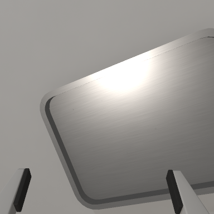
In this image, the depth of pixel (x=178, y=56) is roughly 16.4 centimeters.
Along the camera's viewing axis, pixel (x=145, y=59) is 16.3 centimeters out.
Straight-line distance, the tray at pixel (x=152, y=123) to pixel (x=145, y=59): 5.1 centimeters.
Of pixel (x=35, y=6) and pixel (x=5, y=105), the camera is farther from pixel (x=5, y=105).
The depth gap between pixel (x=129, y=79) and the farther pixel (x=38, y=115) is 3.6 centimeters.
